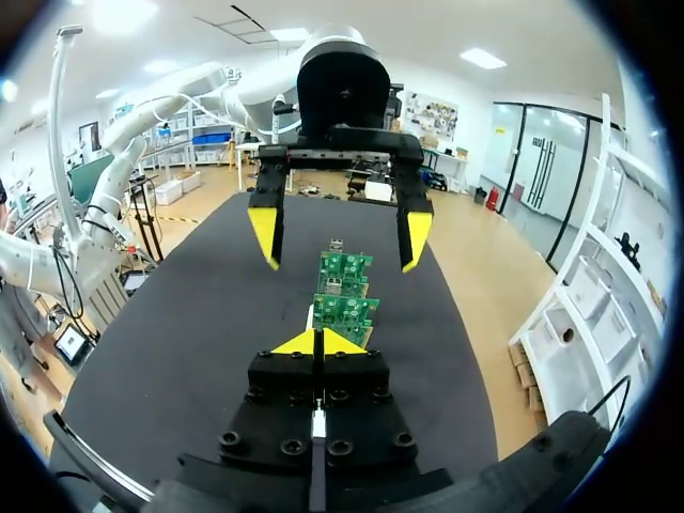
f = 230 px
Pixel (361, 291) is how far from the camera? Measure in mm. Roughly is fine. 309 millimeters
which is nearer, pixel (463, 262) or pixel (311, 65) Pixel (311, 65)
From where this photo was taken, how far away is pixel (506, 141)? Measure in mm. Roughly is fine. 3034 millimeters
